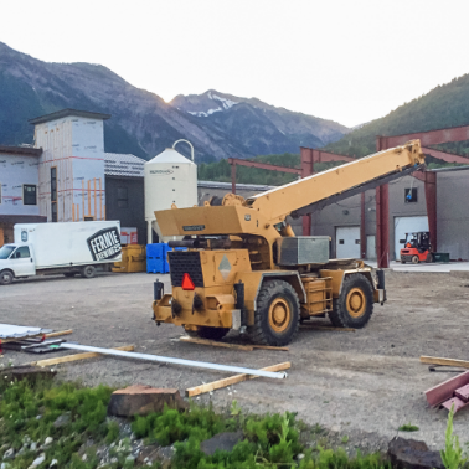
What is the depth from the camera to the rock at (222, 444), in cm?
516.6
